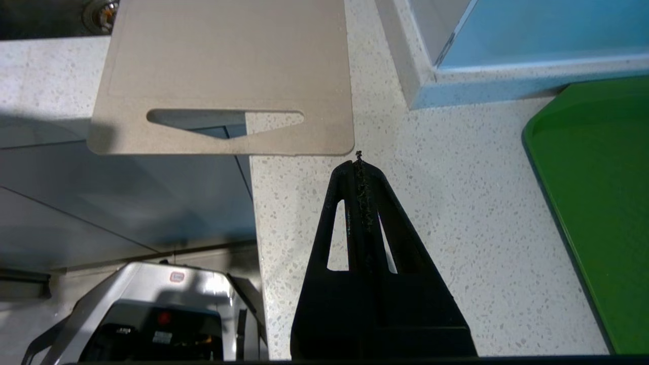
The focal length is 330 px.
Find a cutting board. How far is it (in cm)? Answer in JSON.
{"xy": [221, 55], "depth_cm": 34.7}
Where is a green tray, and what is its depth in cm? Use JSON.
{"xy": [586, 133], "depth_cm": 35.8}
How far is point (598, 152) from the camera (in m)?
0.35
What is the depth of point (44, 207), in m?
0.54
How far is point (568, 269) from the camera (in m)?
0.30
